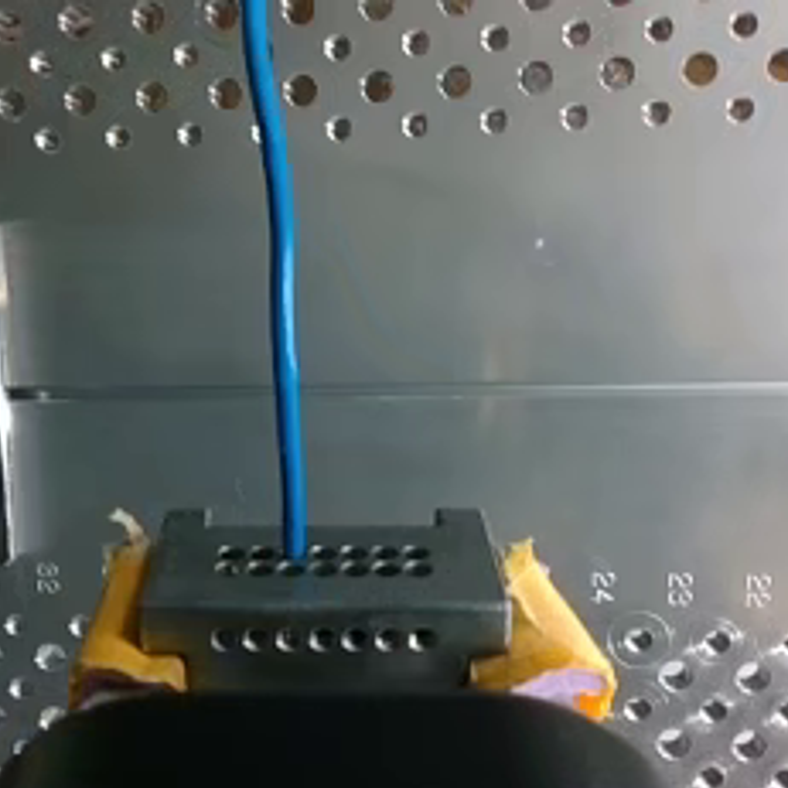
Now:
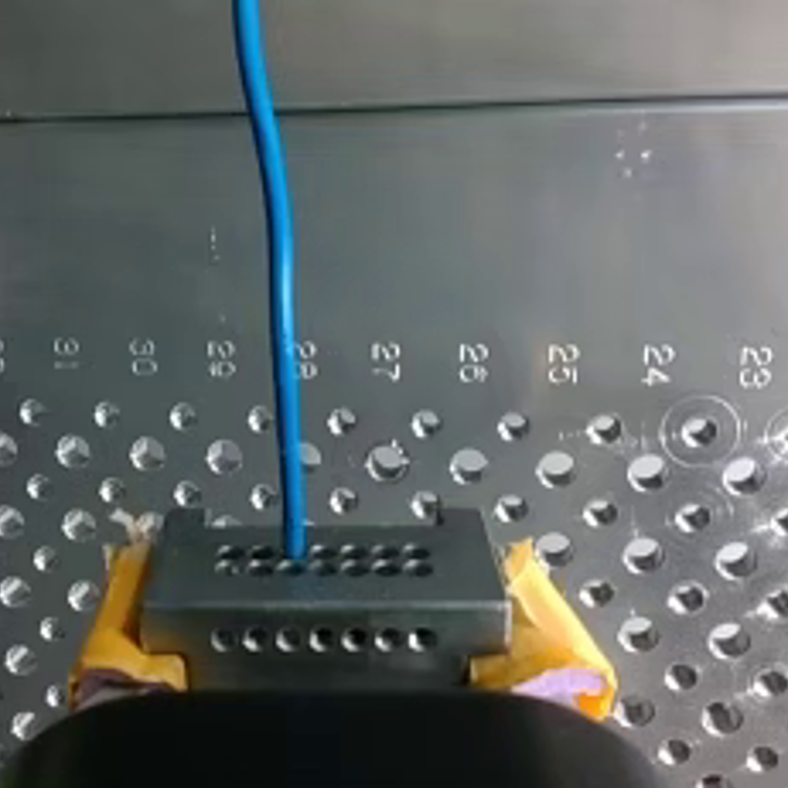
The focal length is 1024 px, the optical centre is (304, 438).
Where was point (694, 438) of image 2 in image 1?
[634, 644]
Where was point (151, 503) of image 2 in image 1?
hidden
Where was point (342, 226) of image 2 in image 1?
[347, 476]
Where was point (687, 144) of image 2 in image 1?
[618, 419]
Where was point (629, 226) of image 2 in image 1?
[576, 480]
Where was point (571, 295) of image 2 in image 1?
[533, 531]
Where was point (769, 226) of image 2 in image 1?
[684, 481]
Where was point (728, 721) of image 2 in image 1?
out of view
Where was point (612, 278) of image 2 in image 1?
[564, 519]
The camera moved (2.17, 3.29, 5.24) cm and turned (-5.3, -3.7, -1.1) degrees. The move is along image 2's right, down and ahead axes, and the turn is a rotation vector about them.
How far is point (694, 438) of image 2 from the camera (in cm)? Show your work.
In image 1: (634, 644)
Lens distortion: small
Without the rotation = (634, 644) rotated by (5.3, 3.7, 1.1) degrees = (700, 557)
Parallax in y = 557 − 438 = 119 px
Pixels from centre = 557 − 438 = 119 px
Depth = (focal length × move down − pixels from centre × move ahead) ÷ parallax = (1024 × 3.29 − 119 × 5.24) ÷ 119 = (3368.96 − 623.56) ÷ 119 = 2745.4 ÷ 119 = 23.1 cm
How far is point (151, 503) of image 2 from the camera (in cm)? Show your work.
In image 1: hidden, so can't triangulate
Depth ≈ 26.1 cm
